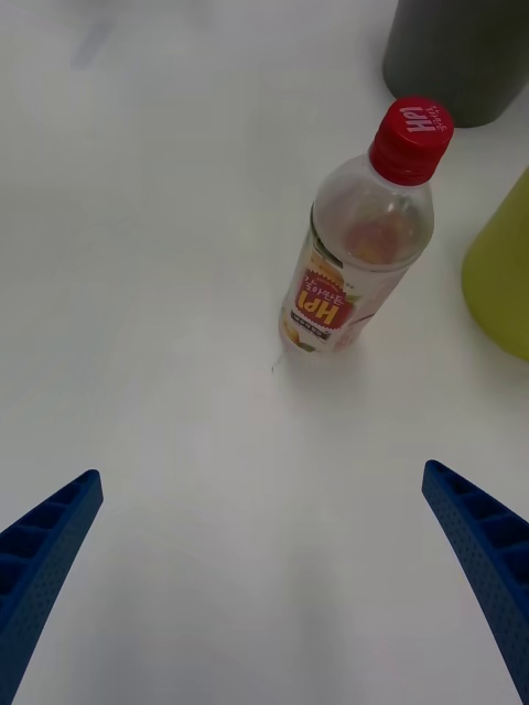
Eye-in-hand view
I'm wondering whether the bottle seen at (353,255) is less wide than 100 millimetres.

yes

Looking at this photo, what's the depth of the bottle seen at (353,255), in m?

approximately 0.226 metres

